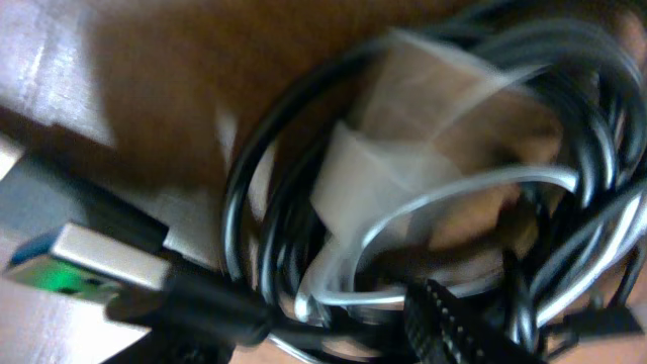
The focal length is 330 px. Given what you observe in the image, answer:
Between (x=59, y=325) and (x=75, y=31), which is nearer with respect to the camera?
(x=75, y=31)

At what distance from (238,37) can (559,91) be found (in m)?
0.076

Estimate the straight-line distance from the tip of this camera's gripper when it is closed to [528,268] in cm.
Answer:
6.3

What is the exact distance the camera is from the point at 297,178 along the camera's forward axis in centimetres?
7.7

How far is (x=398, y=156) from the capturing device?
0.073 meters

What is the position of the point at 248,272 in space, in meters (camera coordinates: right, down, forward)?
(-0.022, 0.025, 0.091)

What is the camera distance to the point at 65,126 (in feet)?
0.201

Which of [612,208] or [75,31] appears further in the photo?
[612,208]

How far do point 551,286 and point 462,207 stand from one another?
0.036 meters

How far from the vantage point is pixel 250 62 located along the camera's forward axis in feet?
0.208

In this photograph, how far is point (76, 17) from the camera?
5.2 centimetres

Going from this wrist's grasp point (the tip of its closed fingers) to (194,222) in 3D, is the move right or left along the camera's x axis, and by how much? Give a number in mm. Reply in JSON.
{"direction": "left", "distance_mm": 32}

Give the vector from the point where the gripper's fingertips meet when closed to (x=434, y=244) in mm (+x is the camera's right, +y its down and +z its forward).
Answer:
(36, -14, 10)

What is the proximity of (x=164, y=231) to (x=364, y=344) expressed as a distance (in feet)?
0.198

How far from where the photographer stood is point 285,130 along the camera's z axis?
0.074 metres

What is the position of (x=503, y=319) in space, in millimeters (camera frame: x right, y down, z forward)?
(52, 40, 96)

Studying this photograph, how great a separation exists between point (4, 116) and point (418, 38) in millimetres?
79

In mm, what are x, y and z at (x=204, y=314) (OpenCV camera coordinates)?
(-23, 25, 62)

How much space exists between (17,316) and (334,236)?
0.086 meters

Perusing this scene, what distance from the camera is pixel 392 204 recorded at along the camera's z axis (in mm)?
74

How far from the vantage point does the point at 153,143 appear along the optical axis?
0.222 ft

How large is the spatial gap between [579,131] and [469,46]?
1.60 inches

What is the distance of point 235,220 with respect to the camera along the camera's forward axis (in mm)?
78

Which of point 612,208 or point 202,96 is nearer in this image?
point 202,96
